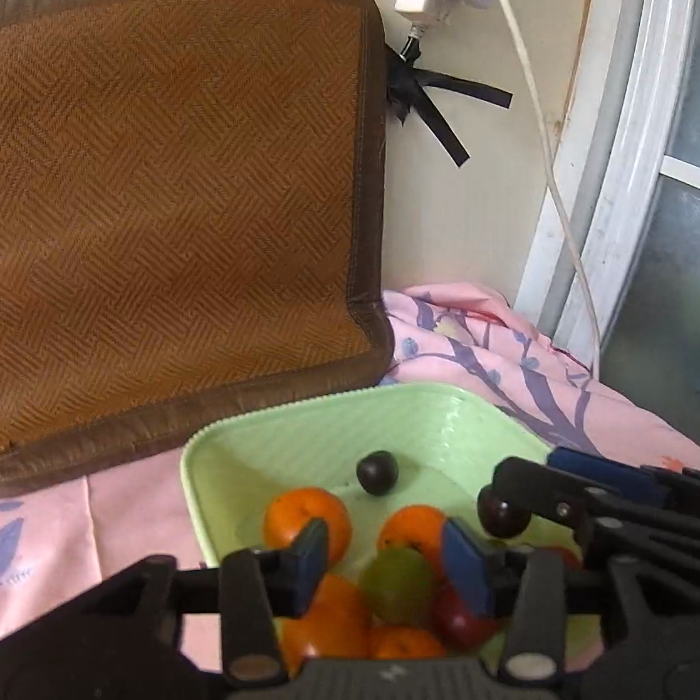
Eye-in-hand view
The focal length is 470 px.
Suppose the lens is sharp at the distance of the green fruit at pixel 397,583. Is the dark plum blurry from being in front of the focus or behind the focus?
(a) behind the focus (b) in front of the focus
a

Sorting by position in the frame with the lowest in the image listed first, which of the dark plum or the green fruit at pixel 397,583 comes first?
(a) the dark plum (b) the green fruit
b

